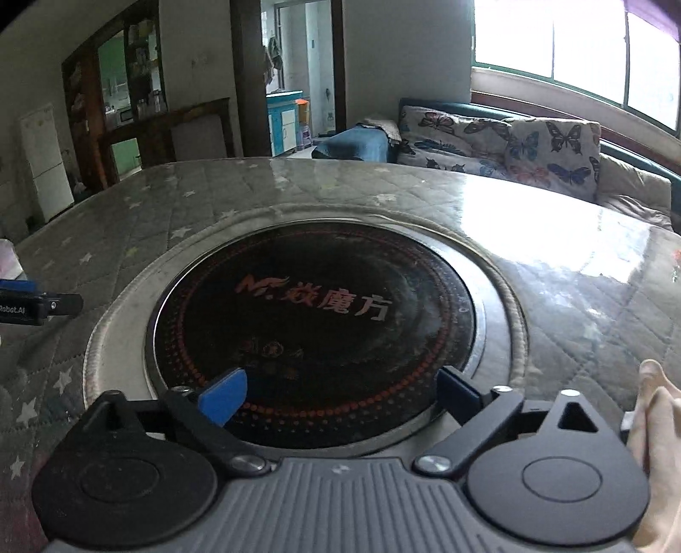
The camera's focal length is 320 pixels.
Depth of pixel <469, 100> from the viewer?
147.9cm
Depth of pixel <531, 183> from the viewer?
132.3cm
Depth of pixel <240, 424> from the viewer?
14.0cm
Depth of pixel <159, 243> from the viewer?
29.1cm
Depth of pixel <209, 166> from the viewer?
53.2cm
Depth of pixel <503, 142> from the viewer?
132.8cm
